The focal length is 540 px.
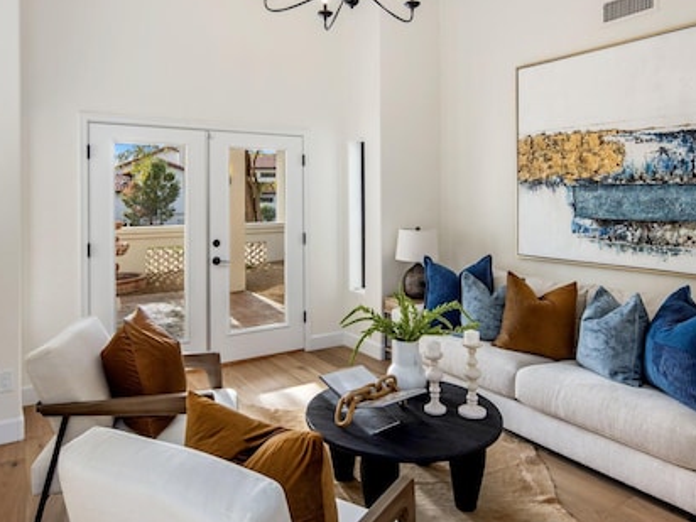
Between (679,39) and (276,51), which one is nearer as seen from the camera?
(679,39)

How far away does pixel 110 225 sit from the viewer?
4.11 metres

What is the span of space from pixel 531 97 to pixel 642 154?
1022 mm

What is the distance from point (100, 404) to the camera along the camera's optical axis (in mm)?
2113

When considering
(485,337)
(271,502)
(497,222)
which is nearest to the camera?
(271,502)

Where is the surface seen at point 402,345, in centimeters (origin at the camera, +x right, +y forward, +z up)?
(27, 268, -41)

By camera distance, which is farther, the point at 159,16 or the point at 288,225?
the point at 288,225

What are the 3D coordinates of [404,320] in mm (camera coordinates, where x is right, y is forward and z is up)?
(278, 2665, -285)

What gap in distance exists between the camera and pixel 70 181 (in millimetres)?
3934

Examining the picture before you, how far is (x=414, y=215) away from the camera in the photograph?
16.0ft

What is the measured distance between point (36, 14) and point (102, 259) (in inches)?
69.4

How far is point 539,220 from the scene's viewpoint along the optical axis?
4.08 m

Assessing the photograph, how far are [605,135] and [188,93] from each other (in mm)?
3146

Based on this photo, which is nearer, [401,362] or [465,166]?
[401,362]

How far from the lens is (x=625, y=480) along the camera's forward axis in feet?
8.75

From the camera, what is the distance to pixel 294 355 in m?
4.97

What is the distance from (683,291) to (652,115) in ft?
3.86

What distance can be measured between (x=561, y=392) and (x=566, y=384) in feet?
0.17

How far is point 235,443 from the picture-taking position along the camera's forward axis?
4.72ft

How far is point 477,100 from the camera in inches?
181

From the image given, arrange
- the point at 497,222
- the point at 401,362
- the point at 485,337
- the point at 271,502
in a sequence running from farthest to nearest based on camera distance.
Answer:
1. the point at 497,222
2. the point at 485,337
3. the point at 401,362
4. the point at 271,502

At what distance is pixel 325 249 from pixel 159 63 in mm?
2129

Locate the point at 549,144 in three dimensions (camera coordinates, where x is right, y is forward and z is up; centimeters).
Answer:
(150, 397, 87)
